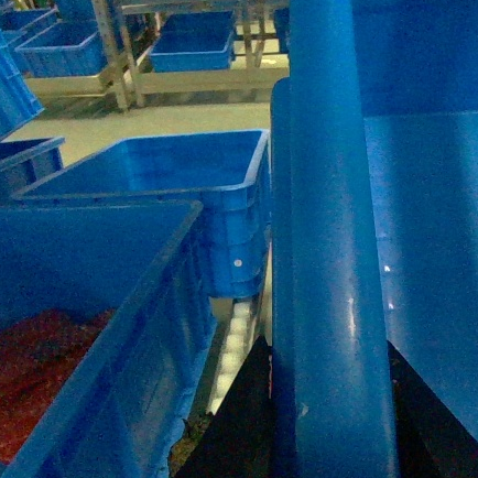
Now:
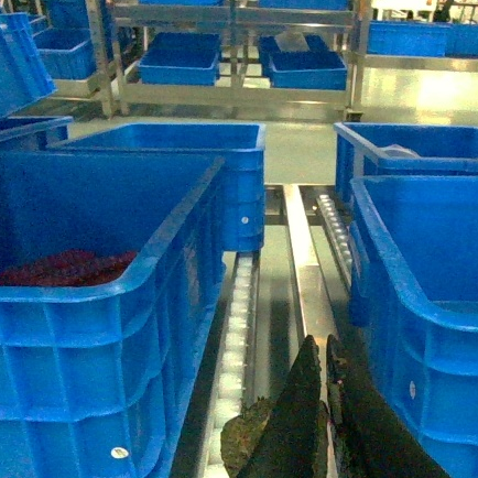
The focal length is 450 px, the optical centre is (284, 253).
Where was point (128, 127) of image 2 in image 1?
[121, 144]
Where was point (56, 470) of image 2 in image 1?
out of view
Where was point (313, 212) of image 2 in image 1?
hidden
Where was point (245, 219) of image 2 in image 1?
[238, 262]
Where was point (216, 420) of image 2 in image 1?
out of view
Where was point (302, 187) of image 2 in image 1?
hidden
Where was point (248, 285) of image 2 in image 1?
[241, 347]
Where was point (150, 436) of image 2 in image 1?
out of view
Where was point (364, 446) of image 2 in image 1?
on the gripper
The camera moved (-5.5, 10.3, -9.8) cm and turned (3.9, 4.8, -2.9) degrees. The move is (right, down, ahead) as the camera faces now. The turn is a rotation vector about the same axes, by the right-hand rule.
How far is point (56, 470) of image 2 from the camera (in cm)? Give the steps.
Match in image 1: out of view, so can't triangulate
Estimated depth ≈ 26.0 cm
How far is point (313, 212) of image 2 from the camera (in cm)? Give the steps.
Match in image 1: hidden, so can't triangulate
Estimated depth ≈ 109.4 cm
